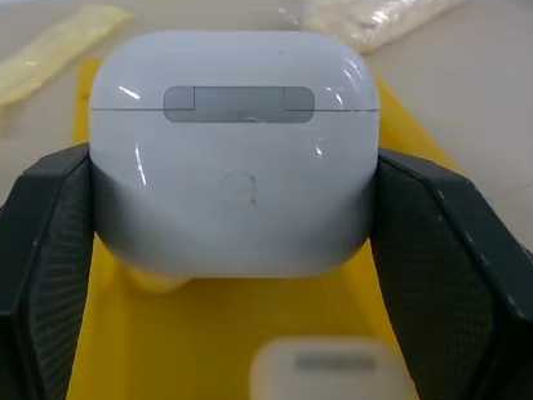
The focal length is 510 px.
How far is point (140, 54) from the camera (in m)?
0.090
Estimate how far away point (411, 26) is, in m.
0.423
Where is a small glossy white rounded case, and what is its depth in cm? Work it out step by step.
Location: (235, 137)
Edge pixels: (90, 153), (376, 153)
Span in the image = 376 - 90 = 286 px
Real span ~ 5.0 cm
Depth = focal length * real span / span in the image = 510 * 5.0 / 286 = 8.9 cm
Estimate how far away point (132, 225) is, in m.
0.089
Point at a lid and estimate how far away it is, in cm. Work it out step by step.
Location: (289, 75)
Edge pixels: (97, 76), (371, 76)
Span in the image = 371 - 97 = 274 px
Real span ~ 4.8 cm
Depth = focal length * real span / span in the image = 510 * 4.8 / 274 = 8.9 cm
